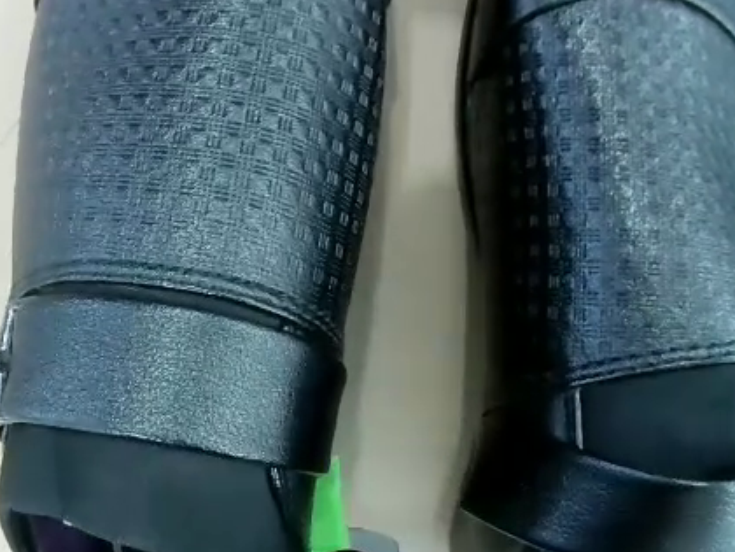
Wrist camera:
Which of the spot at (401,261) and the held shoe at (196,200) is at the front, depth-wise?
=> held shoe at (196,200)
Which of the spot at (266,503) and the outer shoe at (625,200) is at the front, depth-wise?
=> spot at (266,503)
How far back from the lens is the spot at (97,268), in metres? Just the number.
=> 0.098
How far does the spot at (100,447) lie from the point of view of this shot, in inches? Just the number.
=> 3.6
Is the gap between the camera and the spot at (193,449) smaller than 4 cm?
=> no
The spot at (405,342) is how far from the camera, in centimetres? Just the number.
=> 19.1
